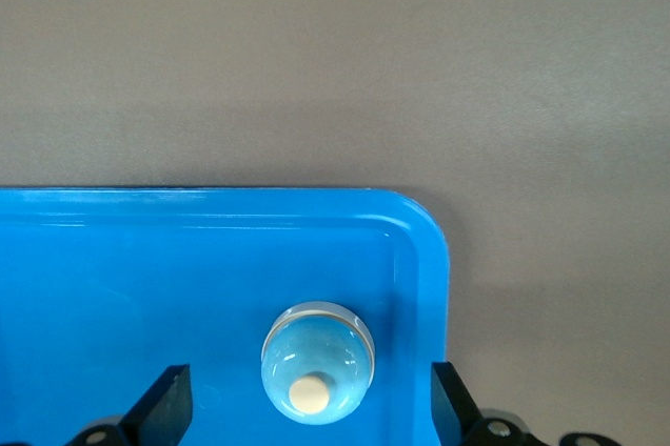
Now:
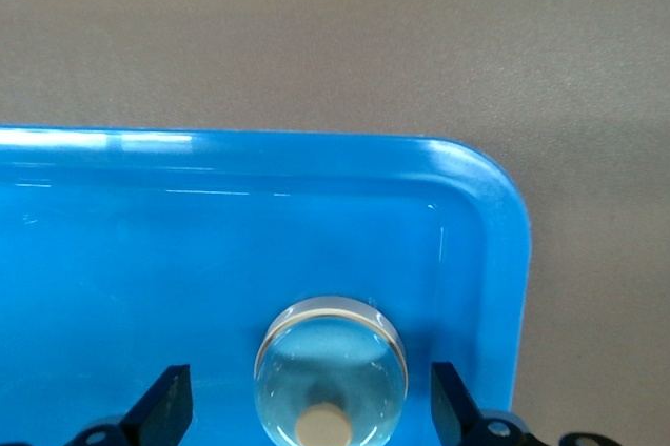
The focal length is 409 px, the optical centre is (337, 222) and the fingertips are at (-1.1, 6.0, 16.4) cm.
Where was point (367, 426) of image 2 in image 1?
[342, 393]
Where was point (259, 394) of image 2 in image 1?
[264, 373]
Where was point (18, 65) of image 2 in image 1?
[89, 140]
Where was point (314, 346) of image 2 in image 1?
[303, 337]
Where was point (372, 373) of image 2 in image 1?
[345, 355]
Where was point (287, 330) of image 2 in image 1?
[284, 326]
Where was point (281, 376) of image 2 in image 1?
[279, 359]
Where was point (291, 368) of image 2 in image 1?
[286, 354]
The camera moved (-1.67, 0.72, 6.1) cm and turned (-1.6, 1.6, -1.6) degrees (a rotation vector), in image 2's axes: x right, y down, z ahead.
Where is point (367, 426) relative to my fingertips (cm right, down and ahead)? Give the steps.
Match in image 1: (342, 393)
Lens distortion: small
Without the rotation = (342, 393) rotated by (1.6, -1.6, 1.6) degrees = (326, 380)
Parallax in y = 380 − 426 = -46 px
Pixels from centre = 380 − 222 = 158 px
Depth = (focal length × move down − pixels from centre × move ahead) / parallax = (409 × 0.72 − 158 × 6.1) / (-46) = (294.48 − 963.8) / (-46) = -669.32 / (-46) = 14.6 cm
Right of the camera = (x − centre x) × depth / focal length = (367 − 337) × 14.6 / 409 = 1.1 cm
Down from the camera = (y − centre y) × depth / focal length = (426 − 222) × 14.6 / 409 = 7.3 cm
Offset = (right, down, depth) − fingertips = (1.1, 7.3, 14.6) − (-1.1, 6.0, 16.4) = (2.2, 1.3, -1.8) cm
Would closing now pinch that exact spot? maybe
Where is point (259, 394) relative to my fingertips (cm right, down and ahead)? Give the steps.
Match in image 1: (264, 373)
Lens distortion: small
Without the rotation = (264, 373) rotated by (1.6, -1.6, 1.6) degrees = (249, 359)
Parallax in y = 359 − 394 = -35 px
Pixels from centre = 359 − 222 = 137 px
Depth = (focal length × move down − pixels from centre × move ahead) / parallax = (409 × 0.72 − 137 × 6.1) / (-35) = (294.48 − 835.7) / (-35) = -541.22 / (-35) = 15.5 cm
Right of the camera = (x − centre x) × depth / focal length = (259 − 337) × 15.5 / 409 = -3.0 cm
Down from the camera = (y − centre y) × depth / focal length = (394 − 222) × 15.5 / 409 = 6.5 cm
Offset = (right, down, depth) − fingertips = (-3.0, 6.5, 15.5) − (-1.1, 6.0, 16.4) = (-1.9, 0.5, -0.9) cm
Would closing now pinch that exact spot? yes
